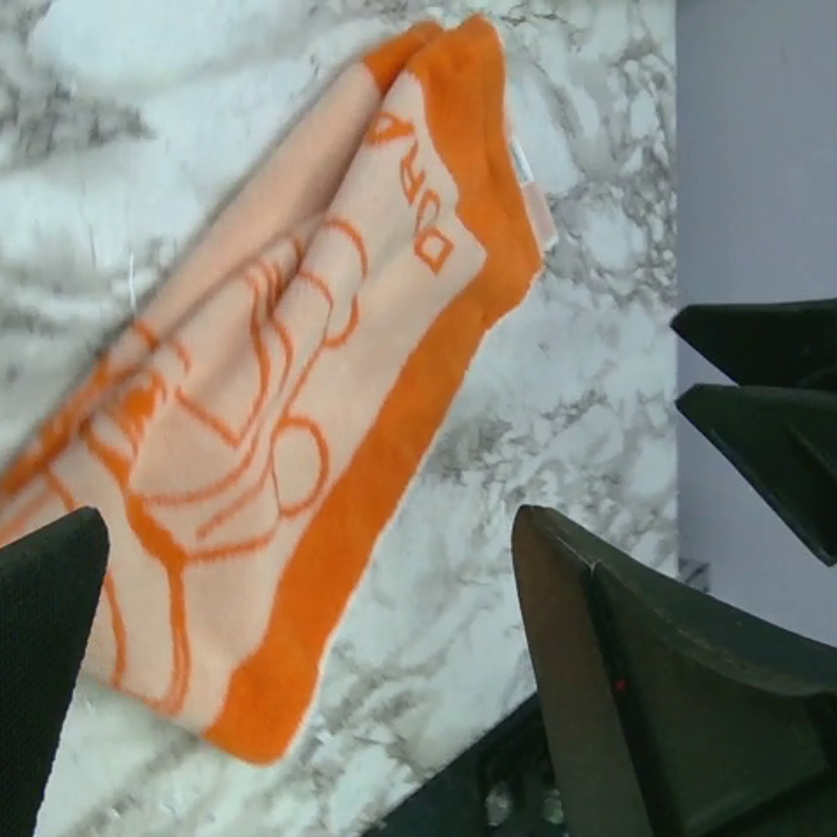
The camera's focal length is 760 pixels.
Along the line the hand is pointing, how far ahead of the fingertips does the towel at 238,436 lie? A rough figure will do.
11 cm
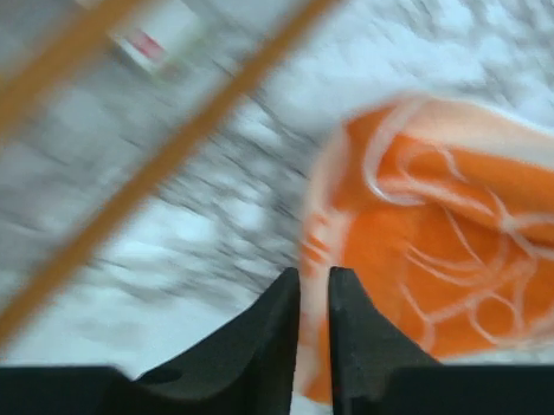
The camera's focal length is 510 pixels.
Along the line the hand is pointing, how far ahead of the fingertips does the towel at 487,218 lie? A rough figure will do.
18 cm
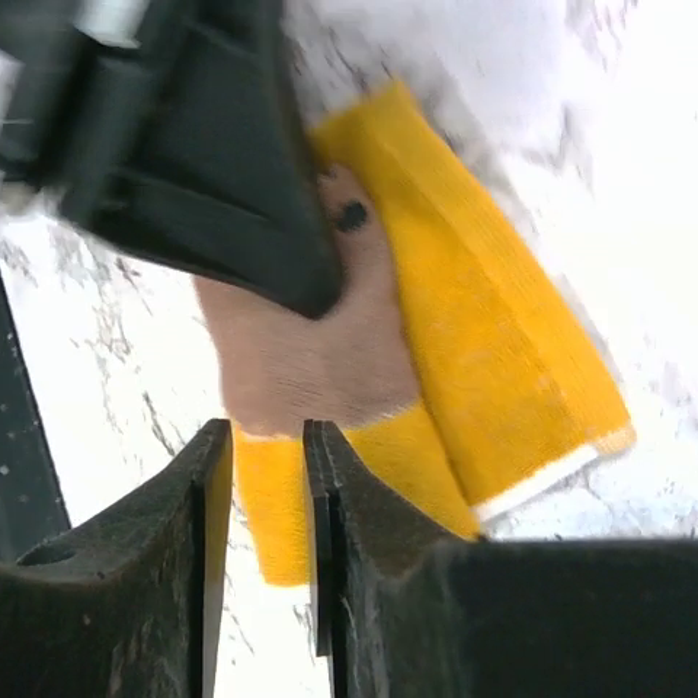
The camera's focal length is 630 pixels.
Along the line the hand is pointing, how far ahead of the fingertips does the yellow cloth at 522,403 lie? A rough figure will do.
3 cm
